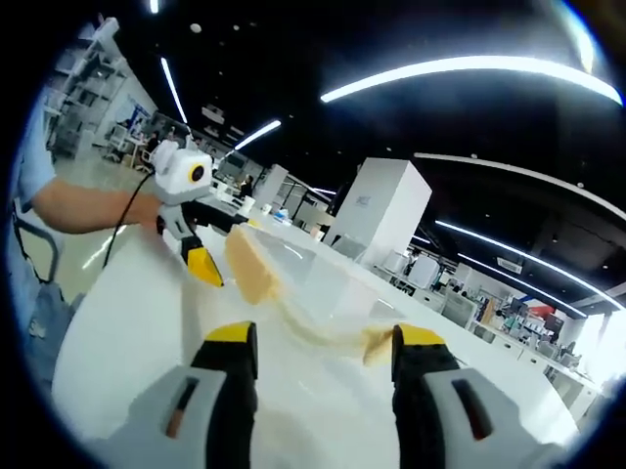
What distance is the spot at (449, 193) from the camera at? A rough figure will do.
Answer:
About 353 centimeters.
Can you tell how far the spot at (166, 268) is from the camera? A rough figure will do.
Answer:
About 19 centimeters from the camera.
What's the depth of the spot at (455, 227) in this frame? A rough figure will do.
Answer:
Looks like 443 centimeters.
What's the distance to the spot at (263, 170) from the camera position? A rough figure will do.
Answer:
Looks like 586 centimeters.
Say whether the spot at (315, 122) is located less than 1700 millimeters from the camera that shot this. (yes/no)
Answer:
no
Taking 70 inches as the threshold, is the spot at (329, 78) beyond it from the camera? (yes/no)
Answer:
yes
